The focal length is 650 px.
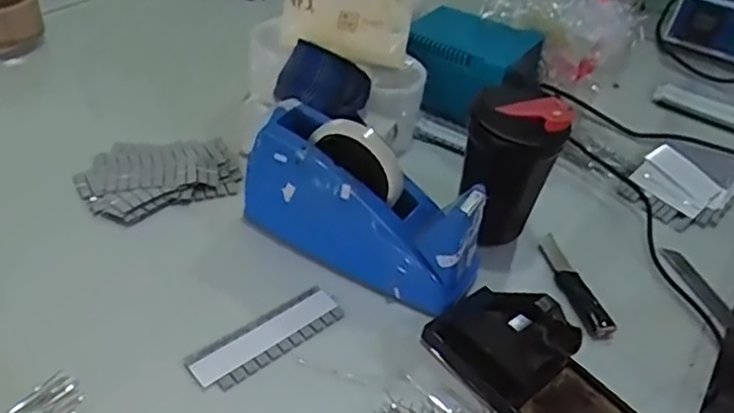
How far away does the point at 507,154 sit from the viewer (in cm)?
52.3

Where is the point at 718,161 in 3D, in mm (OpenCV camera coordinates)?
(418, -54, 770)

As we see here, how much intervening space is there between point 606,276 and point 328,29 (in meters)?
0.361

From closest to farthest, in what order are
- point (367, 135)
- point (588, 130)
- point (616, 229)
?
point (367, 135) < point (616, 229) < point (588, 130)

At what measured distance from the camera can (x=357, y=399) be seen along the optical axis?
0.474 m

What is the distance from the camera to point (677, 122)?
0.809m

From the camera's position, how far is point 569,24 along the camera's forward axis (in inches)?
26.79

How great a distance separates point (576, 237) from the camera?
0.628 meters

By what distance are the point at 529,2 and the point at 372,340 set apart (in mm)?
436

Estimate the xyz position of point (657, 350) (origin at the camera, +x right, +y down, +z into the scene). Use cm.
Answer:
(25.4, 12.6, 56.6)

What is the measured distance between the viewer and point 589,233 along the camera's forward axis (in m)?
0.633

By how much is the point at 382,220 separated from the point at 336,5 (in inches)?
9.36

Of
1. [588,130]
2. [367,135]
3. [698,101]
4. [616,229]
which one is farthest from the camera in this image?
[698,101]

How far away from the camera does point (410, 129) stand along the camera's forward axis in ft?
2.321

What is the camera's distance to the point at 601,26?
0.686m

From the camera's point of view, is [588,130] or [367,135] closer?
[367,135]

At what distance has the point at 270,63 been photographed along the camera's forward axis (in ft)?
2.219

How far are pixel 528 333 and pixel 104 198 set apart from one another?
1.279 feet

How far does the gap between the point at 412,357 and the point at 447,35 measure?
0.378 meters

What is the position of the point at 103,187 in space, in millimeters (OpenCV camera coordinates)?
(-245, -17, 601)

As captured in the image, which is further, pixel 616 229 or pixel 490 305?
pixel 616 229

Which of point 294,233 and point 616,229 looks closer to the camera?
point 294,233

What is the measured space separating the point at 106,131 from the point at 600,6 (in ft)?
1.748
